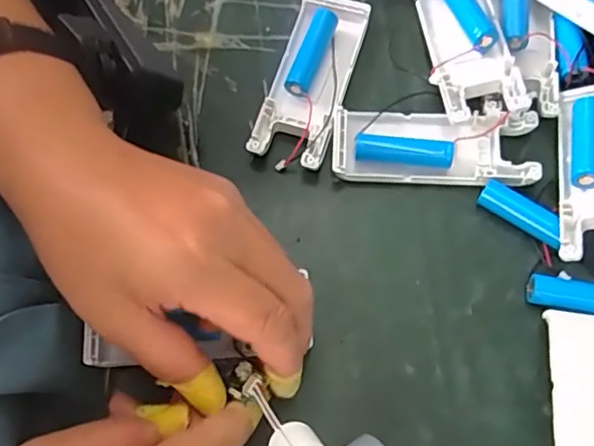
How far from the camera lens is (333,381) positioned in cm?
28.3

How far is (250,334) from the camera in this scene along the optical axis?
229mm

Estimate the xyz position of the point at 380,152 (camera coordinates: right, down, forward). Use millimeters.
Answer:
(44, -35, 316)

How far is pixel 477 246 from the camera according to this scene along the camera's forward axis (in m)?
0.31

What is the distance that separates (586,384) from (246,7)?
0.906ft

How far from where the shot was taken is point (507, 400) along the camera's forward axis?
10.80 inches

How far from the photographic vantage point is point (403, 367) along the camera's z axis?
0.925 feet

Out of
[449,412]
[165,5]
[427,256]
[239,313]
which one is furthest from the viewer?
[165,5]

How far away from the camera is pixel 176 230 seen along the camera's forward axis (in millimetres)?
220

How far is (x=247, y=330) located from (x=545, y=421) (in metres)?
0.15

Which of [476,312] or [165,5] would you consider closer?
[476,312]

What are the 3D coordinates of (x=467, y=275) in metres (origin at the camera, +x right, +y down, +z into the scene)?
(0.086, 0.027, 0.300)

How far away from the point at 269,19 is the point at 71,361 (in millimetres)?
223

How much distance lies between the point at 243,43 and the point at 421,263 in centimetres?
16.2

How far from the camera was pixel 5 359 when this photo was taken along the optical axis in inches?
10.51

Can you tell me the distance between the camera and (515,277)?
298mm

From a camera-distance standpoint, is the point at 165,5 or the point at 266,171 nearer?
the point at 266,171

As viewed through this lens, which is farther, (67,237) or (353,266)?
(353,266)

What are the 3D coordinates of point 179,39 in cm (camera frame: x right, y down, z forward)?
(-6.7, -10.3, 36.1)

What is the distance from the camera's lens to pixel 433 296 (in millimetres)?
296

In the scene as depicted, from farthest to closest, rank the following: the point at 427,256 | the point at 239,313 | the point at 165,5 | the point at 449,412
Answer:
the point at 165,5
the point at 427,256
the point at 449,412
the point at 239,313

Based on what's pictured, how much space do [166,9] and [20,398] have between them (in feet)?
0.76

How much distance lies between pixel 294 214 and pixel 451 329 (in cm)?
9.9
